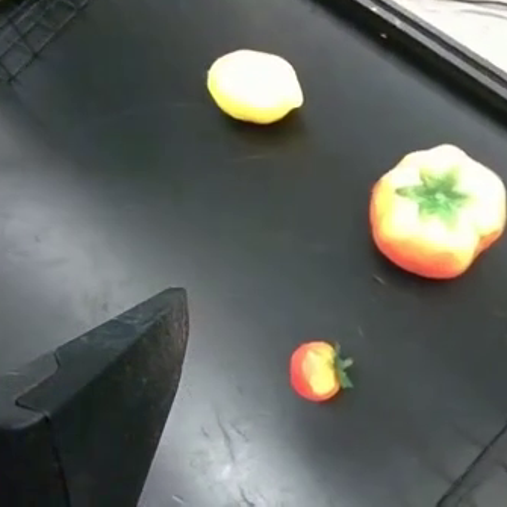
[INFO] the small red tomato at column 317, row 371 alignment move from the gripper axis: 10 mm to the left, 118 mm down
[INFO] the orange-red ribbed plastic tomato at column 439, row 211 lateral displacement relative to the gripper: 60 mm to the right
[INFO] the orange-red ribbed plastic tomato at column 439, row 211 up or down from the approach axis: down
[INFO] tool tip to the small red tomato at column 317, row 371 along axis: 142 mm
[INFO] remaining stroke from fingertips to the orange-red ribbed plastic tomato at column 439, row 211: 171 mm
